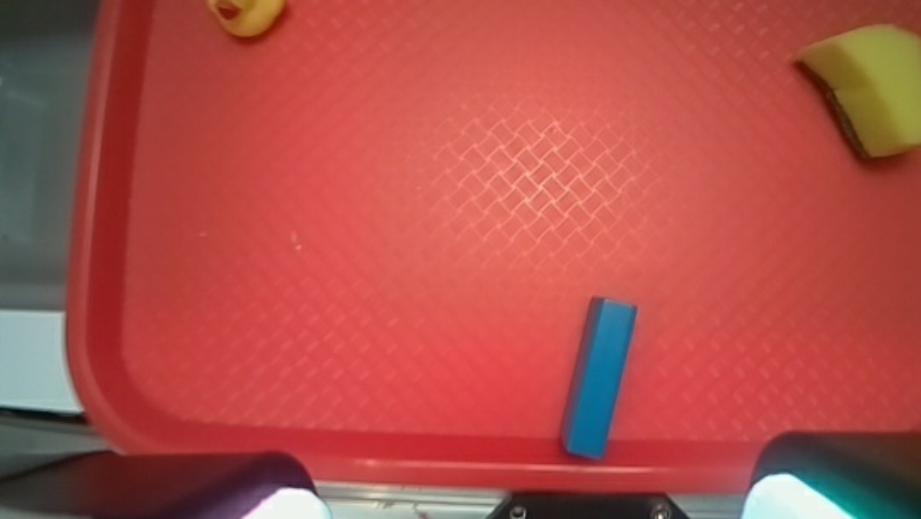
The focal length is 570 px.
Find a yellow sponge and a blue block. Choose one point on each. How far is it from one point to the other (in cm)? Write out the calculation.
Yellow sponge: pixel (874, 67), depth ≈ 22.5 cm
Blue block: pixel (608, 328), depth ≈ 22.4 cm
Gap in the image plane ≈ 15.6 cm
Depth gap = 22.5 - 22.4 = 0.1 cm
Total distance = √(gap in the image plane² + depth gap²) = √(15.6² + 0.1²) = 15.6 cm
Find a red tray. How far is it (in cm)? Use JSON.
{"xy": [353, 221], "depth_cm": 25.0}
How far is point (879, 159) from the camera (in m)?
0.252
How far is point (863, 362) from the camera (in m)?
0.248
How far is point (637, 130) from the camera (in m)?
0.252
